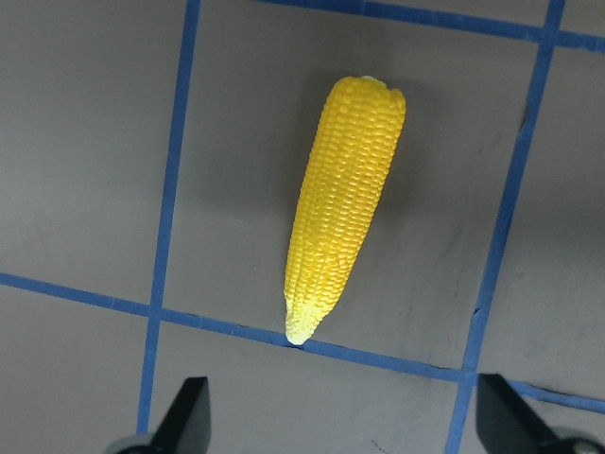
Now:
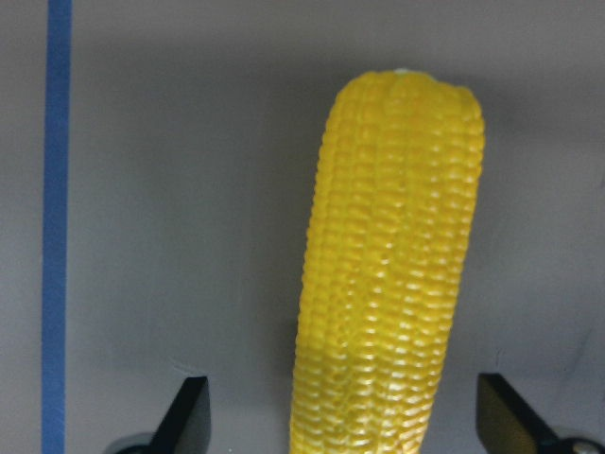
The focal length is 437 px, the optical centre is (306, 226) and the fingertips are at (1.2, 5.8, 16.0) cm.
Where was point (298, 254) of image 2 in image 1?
[304, 167]
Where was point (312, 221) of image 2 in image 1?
[312, 148]
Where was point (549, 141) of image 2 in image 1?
[453, 123]
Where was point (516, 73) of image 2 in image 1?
[440, 82]
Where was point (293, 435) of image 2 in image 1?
[289, 252]
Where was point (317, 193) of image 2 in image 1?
[316, 134]
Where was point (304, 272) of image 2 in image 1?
[305, 174]
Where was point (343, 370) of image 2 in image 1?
[315, 219]
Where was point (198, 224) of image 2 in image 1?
[254, 144]
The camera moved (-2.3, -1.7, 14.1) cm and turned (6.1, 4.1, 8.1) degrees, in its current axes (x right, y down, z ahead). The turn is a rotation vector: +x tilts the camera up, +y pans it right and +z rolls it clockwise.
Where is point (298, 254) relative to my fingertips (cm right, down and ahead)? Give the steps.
In image 1: (304, 167)
Lens distortion: small
Corrected for the turn = (304, 167) rotated by (-6.1, -4.1, -8.1) degrees = (268, 217)
Shift in y = 217 - 254 = -37 px
Pixels from centre = 217 - 226 = -9 px
Depth = (focal length * move down - pixels from centre * move ahead) / shift = (437 * (-1.7) - (-9) * 14.1) / (-37) = (-742.9 - (-126.9)) / (-37) = -616 / (-37) = 16.6 cm
Right of the camera = (x - centre x) * depth / focal length = (298 - 306) * 16.6 / 437 = -0.3 cm
Down from the camera = (y - centre y) * depth / focal length = (254 - 226) * 16.6 / 437 = 1.1 cm
From the fingertips = (right, down, depth) - fingertips = (-0.3, 1.1, 16.6) - (1.2, 5.8, 16.0) = (-1.5, -4.7, 0.6) cm
Between the fingers? no
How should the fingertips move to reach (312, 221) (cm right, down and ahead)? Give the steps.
In image 1: (312, 148)
Lens distortion: small
Corrected for the turn = (312, 148) rotated by (-6.1, -4.1, -8.1) degrees = (273, 197)
Shift in x = 273 - 312 = -39 px
Pixels from centre = 273 - 306 = -33 px
Depth = (focal length * move right - pixels from centre * move ahead) / shift = (437 * (-2.3) - (-33) * 14.1) / (-39) = (-1005.1 - (-465.3)) / (-39) = -539.8 / (-39) = 13.8 cm
Right of the camera = (x - centre x) * depth / focal length = (312 - 306) * 13.8 / 437 = 0.2 cm
Down from the camera = (y - centre y) * depth / focal length = (221 - 226) * 13.8 / 437 = -0.2 cm
From the fingertips = (right, down, depth) - fingertips = (0.2, -0.2, 13.8) - (1.2, 5.8, 16.0) = (-1.0, -6.0, -2.2) cm
Between the fingers? no
